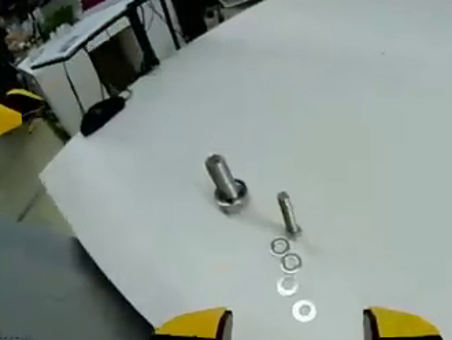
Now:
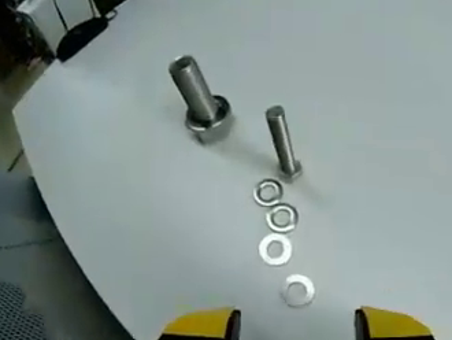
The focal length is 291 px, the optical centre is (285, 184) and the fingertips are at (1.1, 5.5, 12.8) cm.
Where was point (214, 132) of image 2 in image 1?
[236, 206]
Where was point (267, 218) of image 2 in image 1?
[280, 264]
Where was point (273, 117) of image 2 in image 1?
[281, 199]
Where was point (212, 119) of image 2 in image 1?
[235, 198]
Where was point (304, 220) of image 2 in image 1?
[308, 264]
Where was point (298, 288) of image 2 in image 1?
[304, 309]
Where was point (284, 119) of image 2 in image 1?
[289, 200]
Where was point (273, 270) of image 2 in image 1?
[285, 299]
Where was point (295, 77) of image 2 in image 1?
[294, 151]
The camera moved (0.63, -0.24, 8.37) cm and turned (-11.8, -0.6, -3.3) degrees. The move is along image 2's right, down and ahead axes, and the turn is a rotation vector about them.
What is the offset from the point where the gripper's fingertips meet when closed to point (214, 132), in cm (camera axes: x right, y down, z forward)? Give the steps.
Same point in image 1: (236, 206)
Lens distortion: too large to triangulate
Depth ~ 20.7 cm
Right of the camera ~ -5.2 cm
Down from the camera ~ -3.8 cm
From the fingertips = (right, down, depth) - fingertips = (-5.2, -3.8, 20.7) - (1.1, 5.5, 12.8) = (-6.3, -9.3, 7.9) cm
Is that point where the fingertips would close? no
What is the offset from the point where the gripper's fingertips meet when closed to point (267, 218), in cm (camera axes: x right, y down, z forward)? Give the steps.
Same point in image 1: (280, 264)
Lens distortion: too large to triangulate
Depth ~ 17.8 cm
Right of the camera = (x - centre x) * depth / focal length = (267 - 285) * 17.8 / 291 = -1.1 cm
Down from the camera = (y - centre y) * depth / focal length = (218 - 184) * 17.8 / 291 = 2.1 cm
From the fingertips = (right, down, depth) - fingertips = (-1.1, 2.1, 17.8) - (1.1, 5.5, 12.8) = (-2.2, -3.4, 5.0) cm
Is that point where the fingertips would close? no
